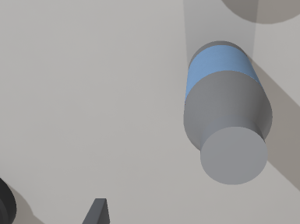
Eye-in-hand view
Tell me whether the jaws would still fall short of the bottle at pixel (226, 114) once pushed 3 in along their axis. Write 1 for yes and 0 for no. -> 0
